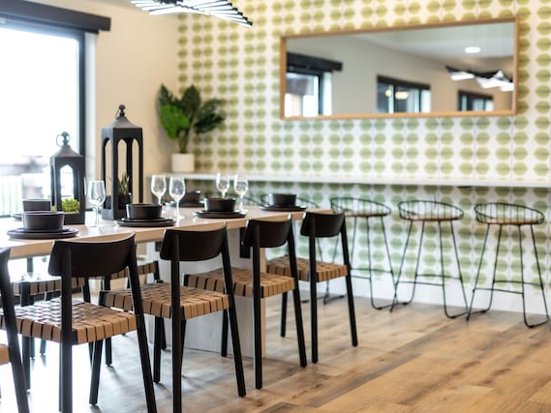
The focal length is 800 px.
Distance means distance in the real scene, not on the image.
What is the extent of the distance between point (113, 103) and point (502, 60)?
3119 millimetres

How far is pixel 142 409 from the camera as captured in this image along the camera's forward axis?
136 inches

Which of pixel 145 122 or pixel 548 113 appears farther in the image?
pixel 145 122

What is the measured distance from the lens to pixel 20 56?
234 inches

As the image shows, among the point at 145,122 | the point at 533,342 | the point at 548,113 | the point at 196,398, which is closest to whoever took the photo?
the point at 196,398

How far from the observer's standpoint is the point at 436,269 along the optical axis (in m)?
6.20

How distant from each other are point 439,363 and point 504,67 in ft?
8.34

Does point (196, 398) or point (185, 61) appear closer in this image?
point (196, 398)

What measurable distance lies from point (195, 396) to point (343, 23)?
3811 millimetres

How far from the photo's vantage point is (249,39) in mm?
6984

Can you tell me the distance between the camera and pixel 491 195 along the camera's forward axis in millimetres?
5942

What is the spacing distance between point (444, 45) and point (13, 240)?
13.1ft

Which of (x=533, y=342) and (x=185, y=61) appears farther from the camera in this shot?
(x=185, y=61)

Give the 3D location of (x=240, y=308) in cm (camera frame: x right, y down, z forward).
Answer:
(-19, 56, 437)

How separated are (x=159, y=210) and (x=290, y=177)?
8.90ft

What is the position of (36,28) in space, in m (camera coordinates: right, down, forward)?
(-1.79, -1.34, 5.97)

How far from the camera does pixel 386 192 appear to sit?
20.8ft

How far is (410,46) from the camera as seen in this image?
20.4 ft

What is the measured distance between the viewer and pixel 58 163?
384cm

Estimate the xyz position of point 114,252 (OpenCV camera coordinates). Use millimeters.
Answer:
(-623, 180, 3086)

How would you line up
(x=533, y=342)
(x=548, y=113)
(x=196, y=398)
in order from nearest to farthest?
(x=196, y=398)
(x=533, y=342)
(x=548, y=113)

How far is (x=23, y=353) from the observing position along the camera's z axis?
12.2ft

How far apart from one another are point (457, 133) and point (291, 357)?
256 cm
